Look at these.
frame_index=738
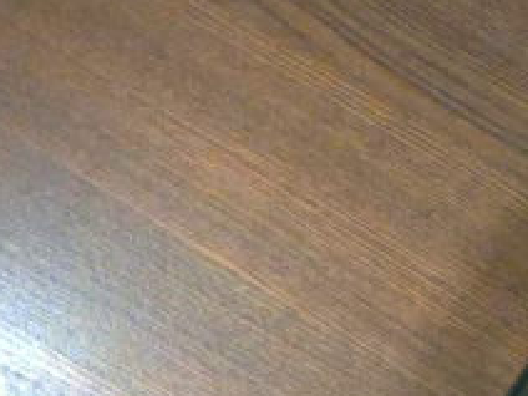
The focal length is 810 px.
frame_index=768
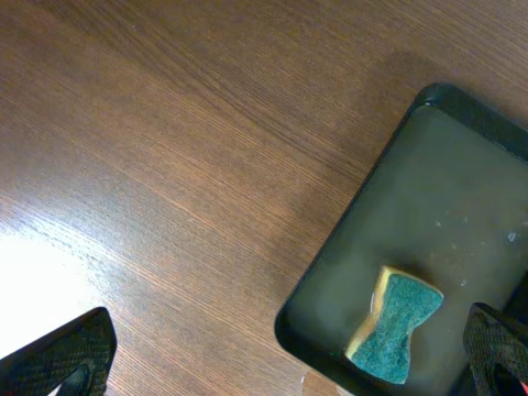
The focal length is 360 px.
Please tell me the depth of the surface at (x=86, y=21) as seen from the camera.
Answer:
37.8 cm
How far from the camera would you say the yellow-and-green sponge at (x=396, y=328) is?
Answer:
30.2 cm
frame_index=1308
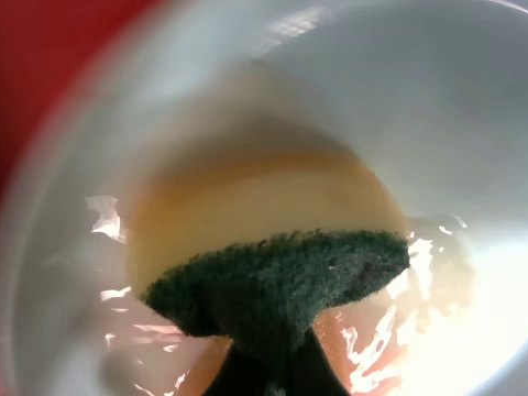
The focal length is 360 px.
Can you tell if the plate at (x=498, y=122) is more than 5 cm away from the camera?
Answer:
Yes
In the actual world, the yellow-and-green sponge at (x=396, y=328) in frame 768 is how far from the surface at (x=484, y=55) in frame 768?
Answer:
27.6 cm
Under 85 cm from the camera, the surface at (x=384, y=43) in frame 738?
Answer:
Yes
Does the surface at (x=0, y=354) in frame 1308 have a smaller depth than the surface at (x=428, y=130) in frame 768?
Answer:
Yes
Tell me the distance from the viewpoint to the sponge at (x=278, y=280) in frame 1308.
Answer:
7.5 cm
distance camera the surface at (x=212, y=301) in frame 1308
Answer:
8.0 cm
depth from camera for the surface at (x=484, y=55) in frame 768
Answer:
33.4 cm
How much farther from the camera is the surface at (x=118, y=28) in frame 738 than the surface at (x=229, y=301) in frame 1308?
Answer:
30.9 cm
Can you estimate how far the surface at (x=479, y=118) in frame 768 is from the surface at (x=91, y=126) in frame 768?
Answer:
37.3 cm
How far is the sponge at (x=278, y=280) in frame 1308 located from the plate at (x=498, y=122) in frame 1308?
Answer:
6.8 cm
